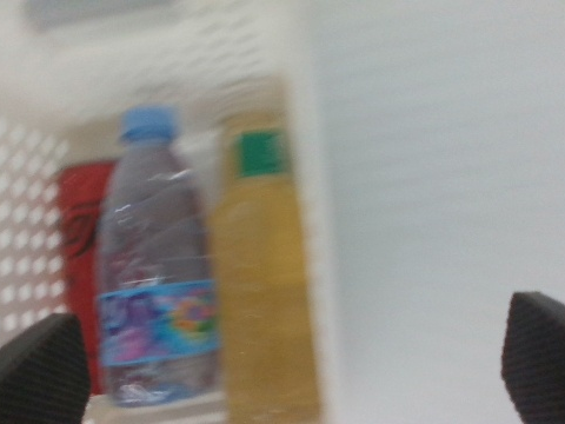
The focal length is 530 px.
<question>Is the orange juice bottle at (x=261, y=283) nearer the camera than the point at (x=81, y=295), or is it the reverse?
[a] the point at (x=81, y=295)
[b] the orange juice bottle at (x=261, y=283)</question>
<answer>[b] the orange juice bottle at (x=261, y=283)</answer>
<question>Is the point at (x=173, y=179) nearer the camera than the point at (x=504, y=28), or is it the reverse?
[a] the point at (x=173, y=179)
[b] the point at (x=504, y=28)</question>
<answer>[a] the point at (x=173, y=179)</answer>
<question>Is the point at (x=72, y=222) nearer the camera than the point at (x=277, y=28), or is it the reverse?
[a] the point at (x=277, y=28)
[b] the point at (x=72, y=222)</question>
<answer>[a] the point at (x=277, y=28)</answer>
